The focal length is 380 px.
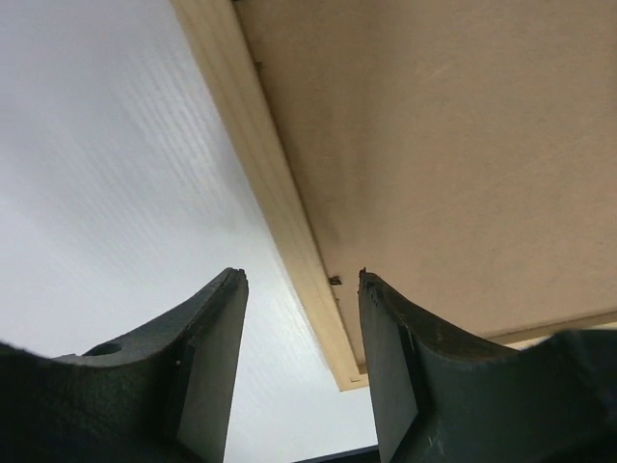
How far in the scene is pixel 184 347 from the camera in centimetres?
7.6

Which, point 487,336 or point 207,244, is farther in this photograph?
point 487,336

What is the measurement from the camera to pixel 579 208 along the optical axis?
0.161 m

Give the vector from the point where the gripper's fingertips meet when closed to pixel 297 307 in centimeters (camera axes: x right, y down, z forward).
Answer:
(-0.3, 2.0, 4.6)

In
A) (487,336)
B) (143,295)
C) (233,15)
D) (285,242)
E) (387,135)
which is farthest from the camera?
(487,336)

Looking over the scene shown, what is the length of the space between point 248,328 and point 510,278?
0.137 metres

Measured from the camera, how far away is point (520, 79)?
0.413 ft

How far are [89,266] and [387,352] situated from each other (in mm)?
144

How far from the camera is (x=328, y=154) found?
0.457 ft

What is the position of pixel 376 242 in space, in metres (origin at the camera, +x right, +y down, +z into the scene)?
(0.030, 0.004, 0.167)

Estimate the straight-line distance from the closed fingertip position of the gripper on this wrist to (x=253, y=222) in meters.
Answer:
0.032

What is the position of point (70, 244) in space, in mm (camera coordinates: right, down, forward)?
(-105, 5, 165)

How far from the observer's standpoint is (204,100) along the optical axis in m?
0.128

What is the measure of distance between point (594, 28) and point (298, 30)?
93 millimetres

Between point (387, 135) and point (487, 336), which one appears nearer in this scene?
point (387, 135)

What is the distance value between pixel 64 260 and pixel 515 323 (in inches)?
9.15

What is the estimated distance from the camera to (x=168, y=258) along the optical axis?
0.173 meters

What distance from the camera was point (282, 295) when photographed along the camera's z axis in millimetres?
190

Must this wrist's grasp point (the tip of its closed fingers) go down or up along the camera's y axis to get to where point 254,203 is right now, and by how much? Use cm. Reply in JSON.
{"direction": "up", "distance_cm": 3.1}

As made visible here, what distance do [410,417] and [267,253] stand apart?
106 millimetres

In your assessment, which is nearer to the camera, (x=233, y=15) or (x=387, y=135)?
(x=233, y=15)

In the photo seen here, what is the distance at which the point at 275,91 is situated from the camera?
12.4 cm

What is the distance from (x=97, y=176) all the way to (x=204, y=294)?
2.85 inches

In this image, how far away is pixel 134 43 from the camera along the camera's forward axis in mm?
118

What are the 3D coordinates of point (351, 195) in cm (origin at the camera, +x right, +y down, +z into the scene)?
(1.7, -1.5, 15.1)

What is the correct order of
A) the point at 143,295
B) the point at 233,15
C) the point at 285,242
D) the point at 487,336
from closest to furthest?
1. the point at 233,15
2. the point at 285,242
3. the point at 143,295
4. the point at 487,336

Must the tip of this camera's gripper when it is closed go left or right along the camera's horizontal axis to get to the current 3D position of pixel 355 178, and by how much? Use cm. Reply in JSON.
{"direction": "right", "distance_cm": 2.1}
